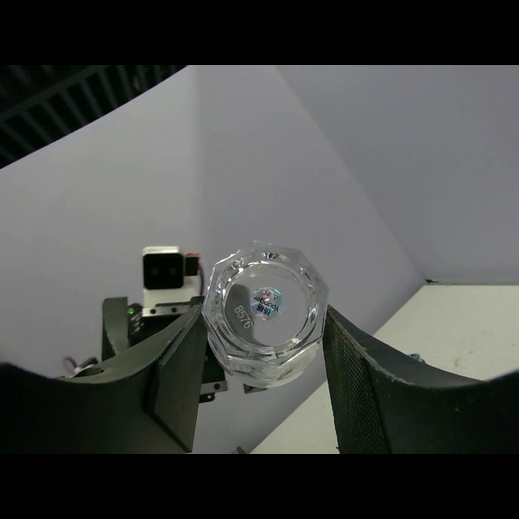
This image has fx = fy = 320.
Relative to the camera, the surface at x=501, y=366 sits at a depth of 531 millimetres.
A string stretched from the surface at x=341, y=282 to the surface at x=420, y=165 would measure 373 millimetres.
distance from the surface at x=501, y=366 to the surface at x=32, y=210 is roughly 1012 millimetres
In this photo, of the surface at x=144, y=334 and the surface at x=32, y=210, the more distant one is the surface at x=32, y=210.
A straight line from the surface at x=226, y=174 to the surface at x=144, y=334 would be 639 millimetres long.
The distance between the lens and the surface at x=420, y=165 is 733 millimetres.
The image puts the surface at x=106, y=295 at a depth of 771 millimetres.
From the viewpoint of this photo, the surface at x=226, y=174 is 863 millimetres away.
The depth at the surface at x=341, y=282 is 934 millimetres.
